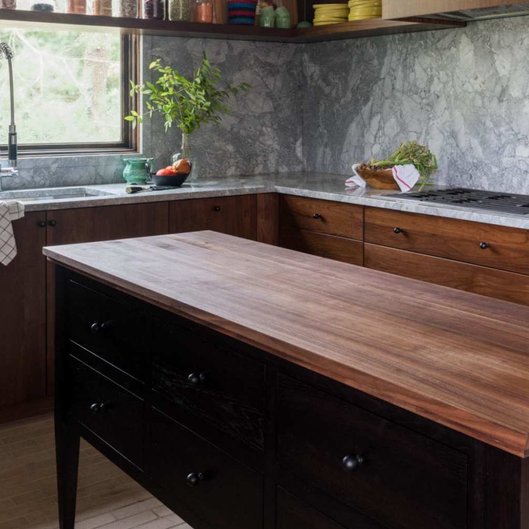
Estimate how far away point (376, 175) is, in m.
4.008
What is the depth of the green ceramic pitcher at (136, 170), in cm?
412.9
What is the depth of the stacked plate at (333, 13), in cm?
448.8
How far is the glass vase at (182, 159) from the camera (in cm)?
446.9
